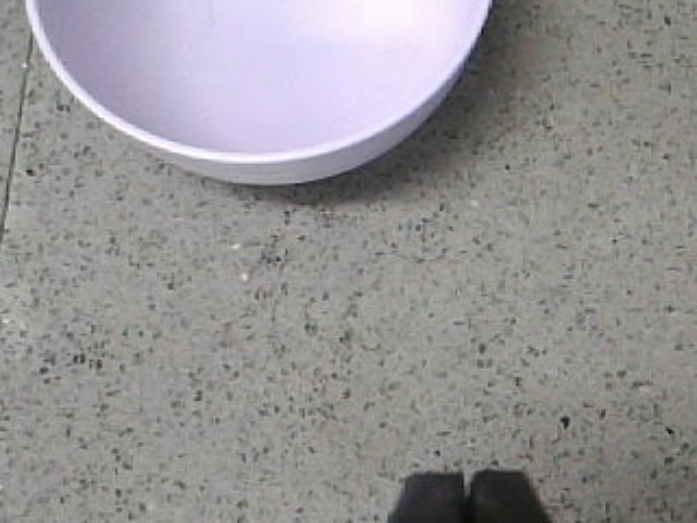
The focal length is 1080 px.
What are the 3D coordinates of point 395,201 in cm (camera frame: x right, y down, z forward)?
(1.5, -1.9, 34.3)

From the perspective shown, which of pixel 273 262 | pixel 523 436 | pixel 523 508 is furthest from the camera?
pixel 273 262

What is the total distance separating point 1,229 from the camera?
0.352 metres

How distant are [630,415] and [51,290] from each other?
17.9 centimetres

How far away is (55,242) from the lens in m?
0.349

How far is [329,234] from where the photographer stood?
34.1 cm

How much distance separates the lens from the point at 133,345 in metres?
0.333

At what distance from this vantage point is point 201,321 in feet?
1.097

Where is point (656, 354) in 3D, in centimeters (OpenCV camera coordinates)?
(9.3, 2.8, 31.9)

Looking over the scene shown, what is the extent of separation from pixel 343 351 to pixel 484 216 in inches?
2.45

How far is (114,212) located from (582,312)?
0.490 feet

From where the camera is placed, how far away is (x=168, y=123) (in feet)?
1.084

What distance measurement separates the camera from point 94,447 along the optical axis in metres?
0.323

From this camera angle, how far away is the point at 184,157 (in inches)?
11.57

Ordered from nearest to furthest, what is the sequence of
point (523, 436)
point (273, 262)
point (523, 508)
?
point (523, 508) → point (523, 436) → point (273, 262)

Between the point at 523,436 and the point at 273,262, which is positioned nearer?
the point at 523,436

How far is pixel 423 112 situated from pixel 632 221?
0.267ft

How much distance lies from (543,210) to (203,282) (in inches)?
4.26

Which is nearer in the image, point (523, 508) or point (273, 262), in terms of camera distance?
point (523, 508)

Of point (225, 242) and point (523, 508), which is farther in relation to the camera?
point (225, 242)

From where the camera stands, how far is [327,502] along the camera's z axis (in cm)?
31.1

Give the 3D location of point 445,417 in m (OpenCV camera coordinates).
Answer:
(0.028, 0.046, 0.317)

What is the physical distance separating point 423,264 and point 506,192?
0.036m
